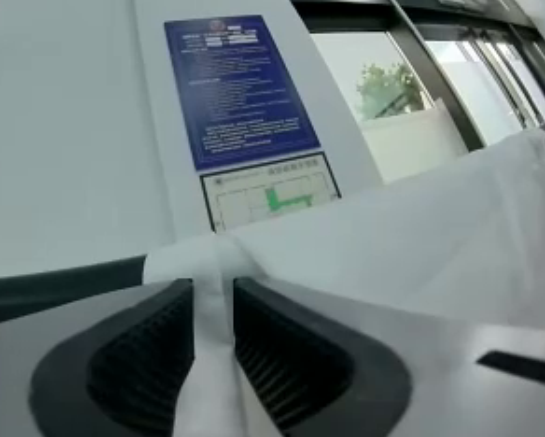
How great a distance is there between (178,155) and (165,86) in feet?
0.594

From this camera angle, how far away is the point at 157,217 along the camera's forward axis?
1.688ft

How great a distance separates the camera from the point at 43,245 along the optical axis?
0.441 m

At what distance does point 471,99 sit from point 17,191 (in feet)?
6.926

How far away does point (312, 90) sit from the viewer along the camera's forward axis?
67.9 centimetres

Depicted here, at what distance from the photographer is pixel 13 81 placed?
456 millimetres

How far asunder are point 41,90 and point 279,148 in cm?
59.2

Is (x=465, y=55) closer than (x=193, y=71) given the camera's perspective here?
No

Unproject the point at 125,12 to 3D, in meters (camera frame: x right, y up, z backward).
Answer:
(-0.398, 0.570, -0.574)

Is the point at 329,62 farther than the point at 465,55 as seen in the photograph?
No

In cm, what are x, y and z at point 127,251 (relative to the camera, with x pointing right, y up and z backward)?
(-26.4, -7.1, -48.9)

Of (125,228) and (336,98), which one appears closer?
(125,228)

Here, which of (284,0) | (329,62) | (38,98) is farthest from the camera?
(329,62)

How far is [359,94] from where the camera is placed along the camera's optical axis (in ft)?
4.032

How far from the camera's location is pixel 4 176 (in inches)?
16.88

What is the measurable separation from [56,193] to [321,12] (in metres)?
1.434

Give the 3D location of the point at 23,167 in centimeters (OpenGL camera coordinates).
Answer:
(-52.0, 8.1, -44.6)

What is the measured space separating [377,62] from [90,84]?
1.388m

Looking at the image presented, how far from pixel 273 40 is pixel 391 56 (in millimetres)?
1034

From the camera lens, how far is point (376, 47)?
1.356 meters

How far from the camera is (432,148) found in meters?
1.230

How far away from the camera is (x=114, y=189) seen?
0.499m

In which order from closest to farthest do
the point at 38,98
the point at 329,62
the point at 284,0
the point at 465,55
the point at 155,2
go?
1. the point at 38,98
2. the point at 155,2
3. the point at 284,0
4. the point at 329,62
5. the point at 465,55
